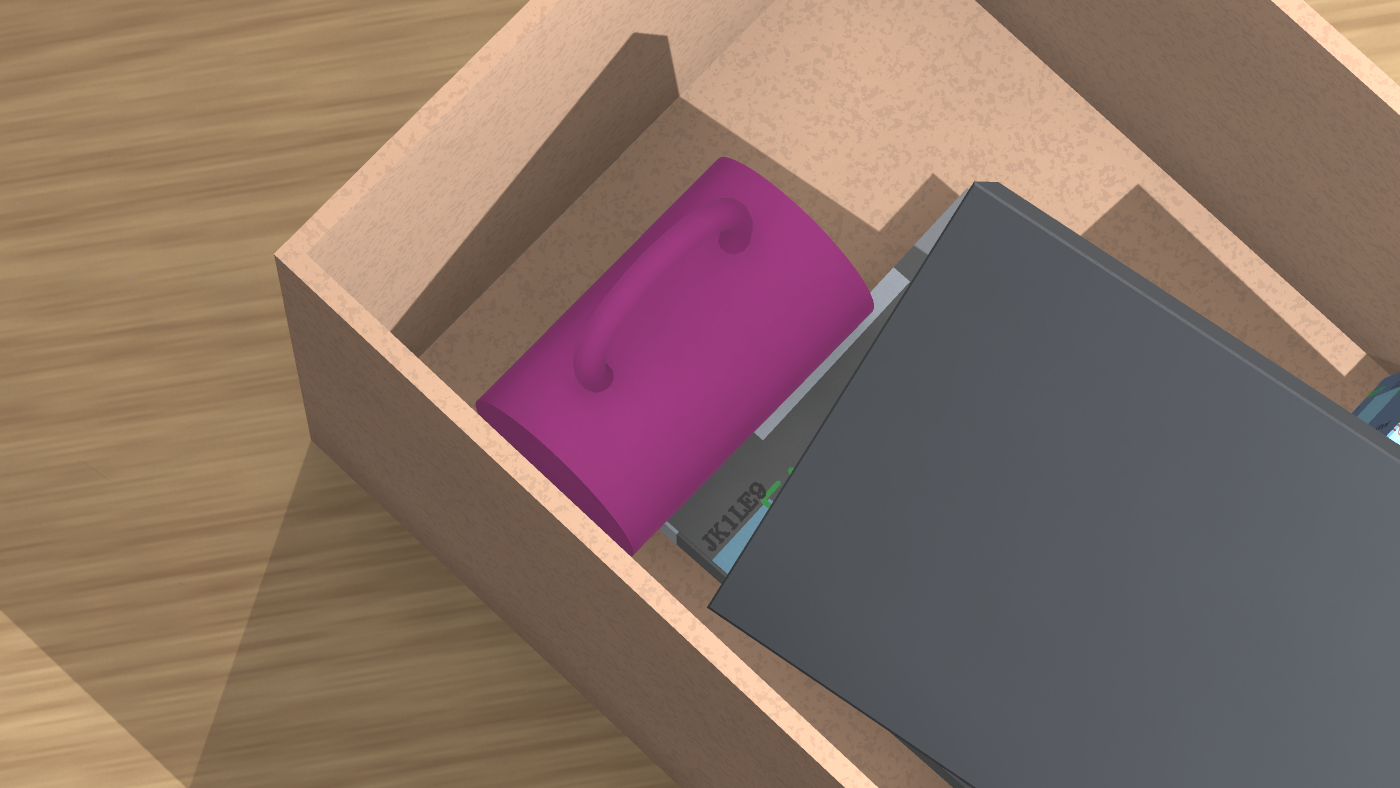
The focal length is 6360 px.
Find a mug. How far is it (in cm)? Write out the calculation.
Location: (679, 352)
Endpoints: (603, 274), (757, 427)
Span in the image = √((757 − 603)² + (427 − 274)²) = 217 px
Real span ≈ 6.8 cm
Distance = focal length × real span ÷ span in the image = 6360 × 6.8 ÷ 217 = 199.3 cm
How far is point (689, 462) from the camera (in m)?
1.97
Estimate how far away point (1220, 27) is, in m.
1.89
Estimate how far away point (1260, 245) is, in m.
2.03
